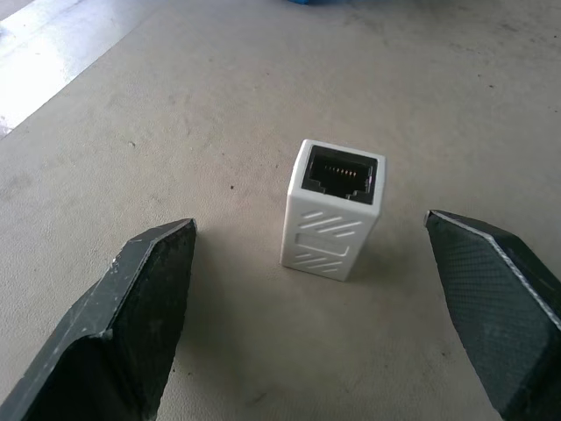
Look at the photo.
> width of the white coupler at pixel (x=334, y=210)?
2 centimetres
